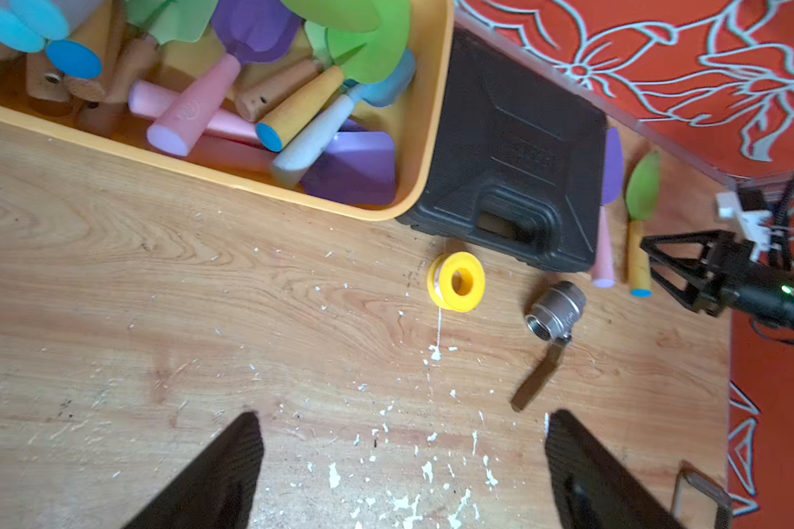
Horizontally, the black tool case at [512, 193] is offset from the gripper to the right.
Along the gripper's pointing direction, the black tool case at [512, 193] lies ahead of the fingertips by 0.267 m.
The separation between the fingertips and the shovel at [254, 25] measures 0.338 m.
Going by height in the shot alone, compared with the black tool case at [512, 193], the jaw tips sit lower.
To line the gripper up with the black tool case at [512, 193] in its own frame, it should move 0.111 m to the right and 0.040 m down.
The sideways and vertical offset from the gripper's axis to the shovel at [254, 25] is 0.131 m to the left and 0.099 m up.
